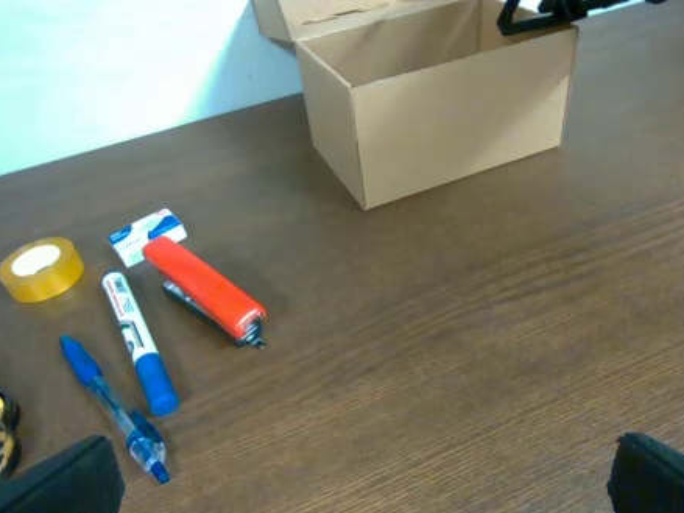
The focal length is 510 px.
- I want to point straight at the box at (438, 94). In my camera view, up or down?
= up
- How far to the left or right of where the gripper is pointing is the box at (438, 94)? [centimeters] Round it.
= right by 5
- What is the distance that the fingertips are from the blue pen at (144, 442)? [centimeters] Round it. Number only.
= 21
- How far to the left or right of where the gripper is pointing is the yellow tape roll at (39, 272)? [centimeters] Round it.
= left by 24
- gripper pushed 16 centimeters where it points... still short of the box at (438, 94)?
= Yes
